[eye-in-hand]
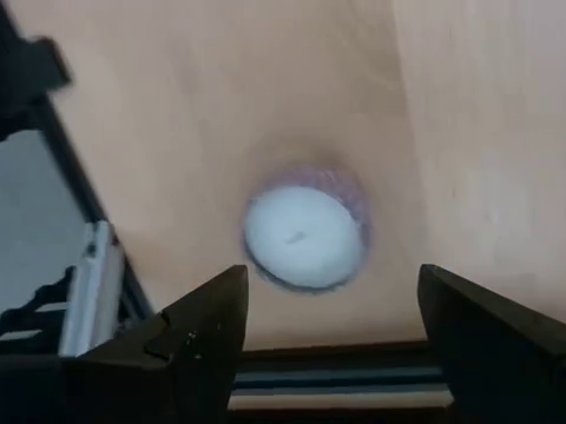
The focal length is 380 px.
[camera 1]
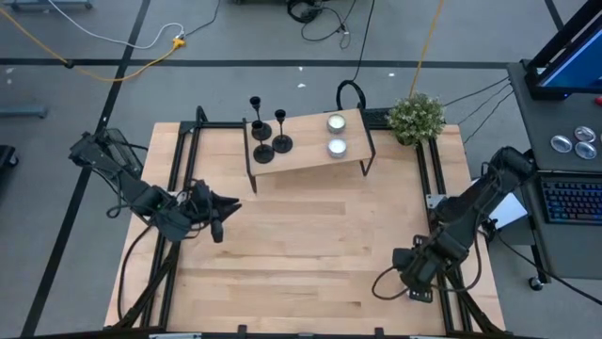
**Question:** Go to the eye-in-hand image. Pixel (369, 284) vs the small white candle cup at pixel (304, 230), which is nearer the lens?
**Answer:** Going with the small white candle cup at pixel (304, 230).

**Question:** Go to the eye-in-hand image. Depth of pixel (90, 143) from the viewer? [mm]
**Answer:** Estimated at 230 millimetres.

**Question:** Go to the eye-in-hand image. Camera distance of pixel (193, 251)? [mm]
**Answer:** 243 millimetres.

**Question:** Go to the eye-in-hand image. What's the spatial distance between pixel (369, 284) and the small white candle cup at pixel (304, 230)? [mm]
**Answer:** About 66 millimetres, straight-line.

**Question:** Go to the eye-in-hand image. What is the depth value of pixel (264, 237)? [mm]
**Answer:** Roughly 185 millimetres.

